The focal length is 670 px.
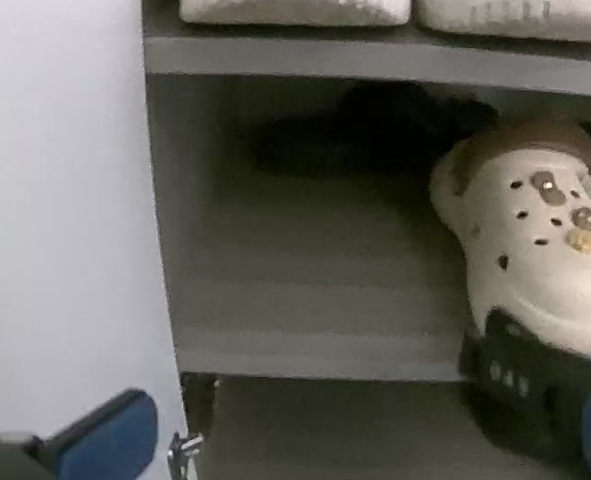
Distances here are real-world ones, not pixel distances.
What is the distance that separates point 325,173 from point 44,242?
0.37m

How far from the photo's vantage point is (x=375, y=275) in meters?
0.44

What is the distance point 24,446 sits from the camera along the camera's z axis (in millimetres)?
98

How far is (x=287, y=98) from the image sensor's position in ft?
2.04

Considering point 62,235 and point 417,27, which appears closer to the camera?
point 62,235

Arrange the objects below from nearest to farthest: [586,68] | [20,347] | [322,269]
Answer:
[20,347] < [586,68] < [322,269]

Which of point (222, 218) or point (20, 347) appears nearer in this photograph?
point (20, 347)

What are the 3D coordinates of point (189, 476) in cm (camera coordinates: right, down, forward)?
(-7.2, 15.3, 41.2)

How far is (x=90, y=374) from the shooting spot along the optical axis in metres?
0.27

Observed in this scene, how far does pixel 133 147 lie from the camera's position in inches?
11.60

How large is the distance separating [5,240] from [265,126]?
1.401 ft

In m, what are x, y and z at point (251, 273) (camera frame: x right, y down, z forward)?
(-0.030, 0.023, 0.445)

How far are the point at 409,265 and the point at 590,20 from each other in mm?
245

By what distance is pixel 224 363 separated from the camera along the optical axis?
1.262ft

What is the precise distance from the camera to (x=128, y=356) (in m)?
0.30

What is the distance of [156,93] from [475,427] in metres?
0.40

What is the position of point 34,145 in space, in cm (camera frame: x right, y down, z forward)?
(-8.7, -3.1, 20.8)

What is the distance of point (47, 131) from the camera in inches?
8.49

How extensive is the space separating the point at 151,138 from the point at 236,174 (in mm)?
243

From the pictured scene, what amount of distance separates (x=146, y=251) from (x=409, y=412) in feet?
1.10

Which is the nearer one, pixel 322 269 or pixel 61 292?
pixel 61 292

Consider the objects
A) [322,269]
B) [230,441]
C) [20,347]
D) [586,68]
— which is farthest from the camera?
[230,441]

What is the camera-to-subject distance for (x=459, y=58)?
0.28 m
